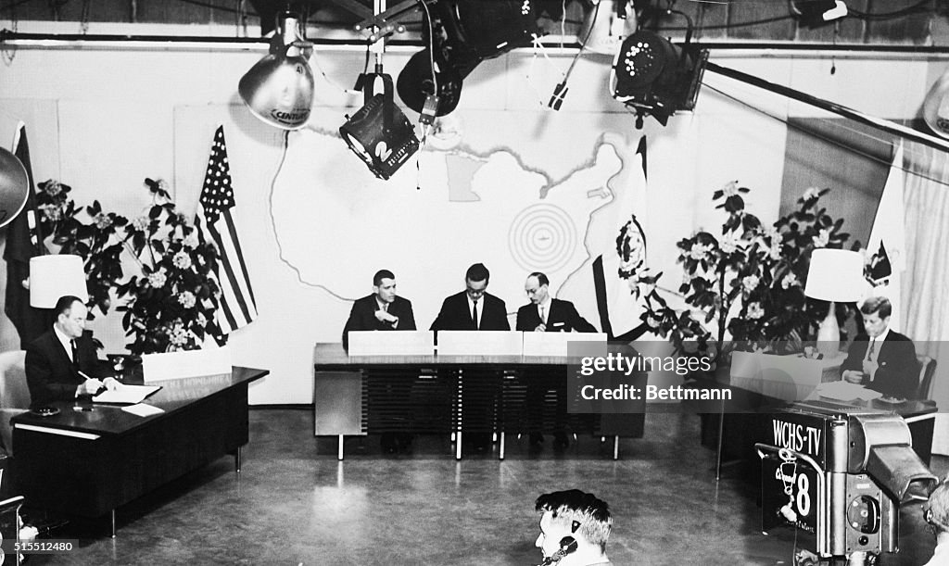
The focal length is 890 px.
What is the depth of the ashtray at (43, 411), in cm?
517.6
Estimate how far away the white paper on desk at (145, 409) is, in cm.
533.6
